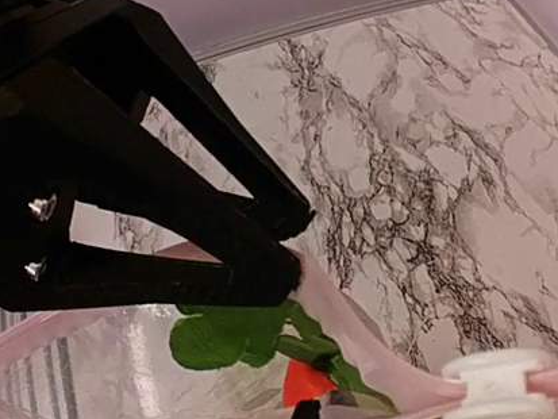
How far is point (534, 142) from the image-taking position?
0.492 meters

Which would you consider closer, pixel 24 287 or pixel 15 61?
pixel 15 61

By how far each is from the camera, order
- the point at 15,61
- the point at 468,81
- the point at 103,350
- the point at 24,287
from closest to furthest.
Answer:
the point at 15,61 < the point at 24,287 < the point at 103,350 < the point at 468,81

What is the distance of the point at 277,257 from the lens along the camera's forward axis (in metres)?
0.109

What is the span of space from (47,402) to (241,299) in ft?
1.397

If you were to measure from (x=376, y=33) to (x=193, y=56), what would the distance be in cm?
26.1

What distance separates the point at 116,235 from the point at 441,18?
1.737 feet

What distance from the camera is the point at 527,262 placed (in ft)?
1.405

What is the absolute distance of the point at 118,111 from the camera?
0.092 m

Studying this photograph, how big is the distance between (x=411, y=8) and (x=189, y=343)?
628mm

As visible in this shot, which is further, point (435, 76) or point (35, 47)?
point (435, 76)

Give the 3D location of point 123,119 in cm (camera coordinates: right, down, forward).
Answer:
(-3.2, -1.8, 9.2)

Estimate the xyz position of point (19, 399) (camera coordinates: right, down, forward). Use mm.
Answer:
(-283, 208, 426)

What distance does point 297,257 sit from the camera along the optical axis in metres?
0.115

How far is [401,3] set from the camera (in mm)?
642

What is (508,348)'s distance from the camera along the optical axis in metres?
0.392

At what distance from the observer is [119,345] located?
43.9cm

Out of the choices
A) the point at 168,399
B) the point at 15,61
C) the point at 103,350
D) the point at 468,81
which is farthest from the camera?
the point at 468,81

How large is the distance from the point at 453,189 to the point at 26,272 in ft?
1.485

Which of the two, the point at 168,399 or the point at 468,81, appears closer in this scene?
the point at 168,399

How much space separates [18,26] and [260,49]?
0.558 meters

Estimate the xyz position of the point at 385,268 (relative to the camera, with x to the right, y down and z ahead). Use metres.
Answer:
(0.105, 0.059, 0.450)

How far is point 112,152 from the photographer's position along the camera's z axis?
0.086m
